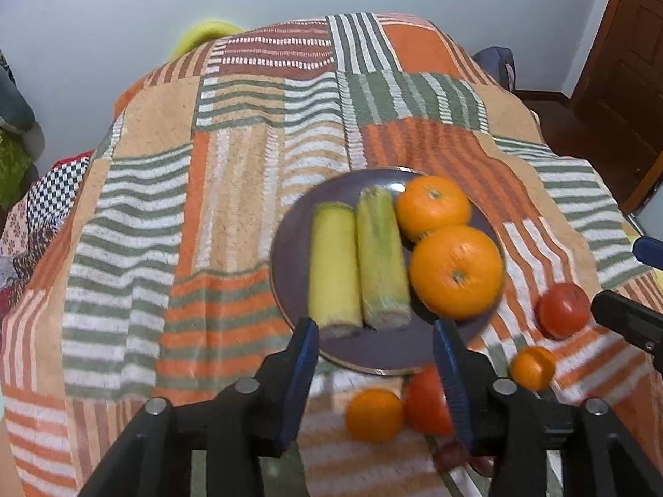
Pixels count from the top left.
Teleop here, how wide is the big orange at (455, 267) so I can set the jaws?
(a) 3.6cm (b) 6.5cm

(b) 6.5cm

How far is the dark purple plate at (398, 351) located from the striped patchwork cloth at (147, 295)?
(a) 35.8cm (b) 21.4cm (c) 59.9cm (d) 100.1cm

(b) 21.4cm

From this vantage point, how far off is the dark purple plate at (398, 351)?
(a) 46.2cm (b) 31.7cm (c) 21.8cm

(c) 21.8cm

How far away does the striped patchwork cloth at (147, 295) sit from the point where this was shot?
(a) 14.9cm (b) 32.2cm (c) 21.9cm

(c) 21.9cm

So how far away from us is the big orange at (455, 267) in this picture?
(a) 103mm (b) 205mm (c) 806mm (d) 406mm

(b) 205mm

